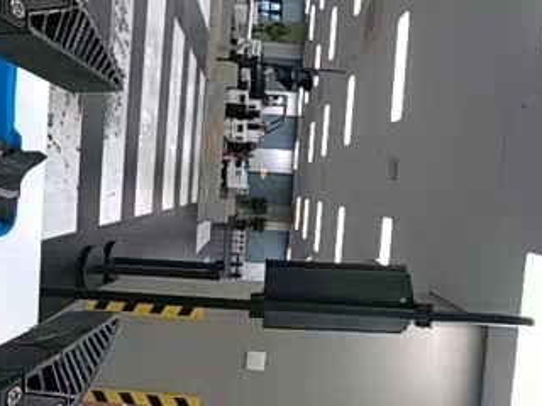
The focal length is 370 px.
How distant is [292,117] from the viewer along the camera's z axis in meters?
12.381

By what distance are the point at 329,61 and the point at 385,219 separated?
5338mm

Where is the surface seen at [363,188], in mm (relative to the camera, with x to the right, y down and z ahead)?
(1339, -211, 5389)

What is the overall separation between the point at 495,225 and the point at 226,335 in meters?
1.901

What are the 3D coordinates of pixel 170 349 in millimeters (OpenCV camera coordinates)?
(-640, 931, 2303)

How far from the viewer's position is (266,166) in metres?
12.355

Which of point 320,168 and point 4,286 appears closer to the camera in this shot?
point 4,286

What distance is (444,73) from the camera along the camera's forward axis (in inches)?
127.33

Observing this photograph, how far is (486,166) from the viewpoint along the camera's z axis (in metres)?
2.575

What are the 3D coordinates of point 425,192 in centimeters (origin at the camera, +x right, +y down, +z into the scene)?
(143.7, -10.3, 344.9)

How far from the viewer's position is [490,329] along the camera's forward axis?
240.0 centimetres

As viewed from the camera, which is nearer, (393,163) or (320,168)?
(393,163)

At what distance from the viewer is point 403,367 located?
7.822 feet

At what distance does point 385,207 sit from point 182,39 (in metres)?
3.217

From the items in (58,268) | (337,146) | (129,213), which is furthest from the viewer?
(337,146)

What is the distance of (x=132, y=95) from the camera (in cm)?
293.3

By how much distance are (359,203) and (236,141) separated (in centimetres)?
448.9

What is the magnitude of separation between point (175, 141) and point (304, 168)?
7.288m

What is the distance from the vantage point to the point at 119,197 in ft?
9.127

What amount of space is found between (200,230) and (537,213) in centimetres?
539.5

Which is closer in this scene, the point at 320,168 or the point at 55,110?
the point at 55,110

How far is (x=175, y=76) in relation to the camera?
424.8 cm

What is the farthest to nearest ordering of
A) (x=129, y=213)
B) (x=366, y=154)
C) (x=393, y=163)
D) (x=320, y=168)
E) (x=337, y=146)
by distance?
(x=320, y=168)
(x=337, y=146)
(x=366, y=154)
(x=393, y=163)
(x=129, y=213)
